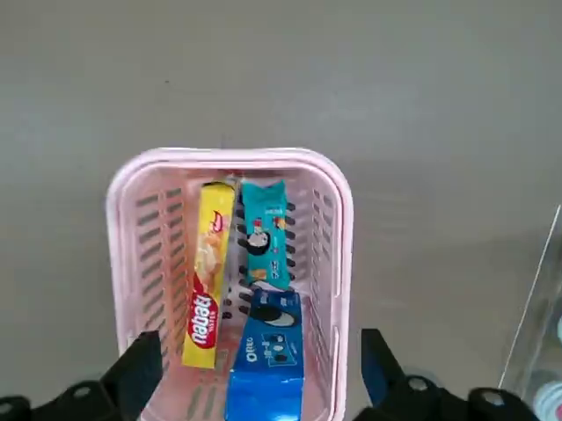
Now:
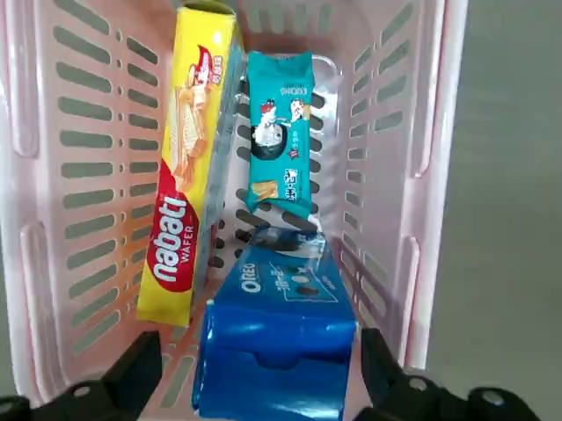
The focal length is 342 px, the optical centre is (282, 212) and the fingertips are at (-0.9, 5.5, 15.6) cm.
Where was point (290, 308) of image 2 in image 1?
[271, 373]
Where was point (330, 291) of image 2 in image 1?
[293, 355]
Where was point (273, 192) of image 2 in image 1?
[263, 275]
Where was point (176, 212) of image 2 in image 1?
[204, 304]
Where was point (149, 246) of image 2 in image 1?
[188, 321]
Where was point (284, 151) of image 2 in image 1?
[269, 249]
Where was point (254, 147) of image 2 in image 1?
[249, 246]
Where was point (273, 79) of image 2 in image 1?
[259, 203]
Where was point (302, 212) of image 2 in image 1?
[283, 284]
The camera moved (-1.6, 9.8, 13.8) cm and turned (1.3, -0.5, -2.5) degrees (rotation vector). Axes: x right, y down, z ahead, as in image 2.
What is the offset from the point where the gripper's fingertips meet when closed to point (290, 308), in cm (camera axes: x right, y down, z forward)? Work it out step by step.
Same point in image 1: (271, 373)
Lens distortion: small
Corrected for the turn = (271, 373) rotated by (-1.3, 0.5, 2.5) degrees = (267, 382)
Parallax in y = 382 − 308 = 74 px
Pixels from centre = 382 − 212 = 170 px
Depth = (focal length × move down − pixels from centre × move ahead) / parallax = (342 × 9.8 − 170 × 13.8) / 74 = (3351.6 − 2346) / 74 = 1005.6 / 74 = 13.6 cm
Right of the camera = (x − centre x) × depth / focal length = (290 − 282) × 13.6 / 342 = 0.3 cm
Down from the camera = (y − centre y) × depth / focal length = (308 − 212) × 13.6 / 342 = 3.8 cm
Offset = (right, down, depth) − fingertips = (0.3, 3.8, 13.6) − (-0.9, 5.5, 15.6) = (1.2, -1.7, -2.0) cm
Between the fingers? no
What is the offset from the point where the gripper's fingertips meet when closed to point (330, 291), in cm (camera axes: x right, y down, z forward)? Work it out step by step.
Same point in image 1: (293, 355)
Lens distortion: small
Corrected for the turn = (293, 355) rotated by (-1.3, 0.5, 2.5) degrees = (290, 365)
Parallax in y = 365 − 291 = 74 px
Pixels from centre = 365 − 212 = 153 px
Depth = (focal length × move down − pixels from centre × move ahead) / parallax = (342 × 9.8 − 153 × 13.8) / 74 = (3351.6 − 2111.4) / 74 = 1240.2 / 74 = 16.8 cm
Right of the camera = (x − centre x) × depth / focal length = (330 − 282) × 16.8 / 342 = 2.4 cm
Down from the camera = (y − centre y) × depth / focal length = (291 − 212) × 16.8 / 342 = 3.9 cm
Offset = (right, down, depth) − fingertips = (2.4, 3.9, 16.8) − (-0.9, 5.5, 15.6) = (3.3, -1.6, 1.2) cm
Between the fingers? maybe
